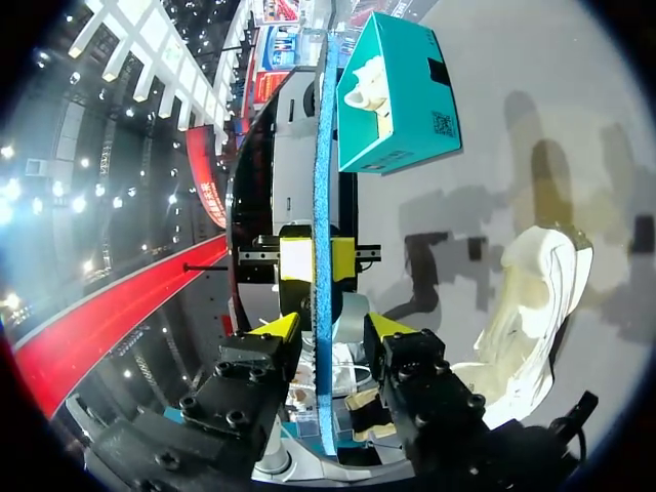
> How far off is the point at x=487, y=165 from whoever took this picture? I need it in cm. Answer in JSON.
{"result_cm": 25.7}
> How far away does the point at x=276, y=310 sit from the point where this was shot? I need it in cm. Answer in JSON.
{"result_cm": 264.9}
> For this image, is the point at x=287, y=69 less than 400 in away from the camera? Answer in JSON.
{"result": true}
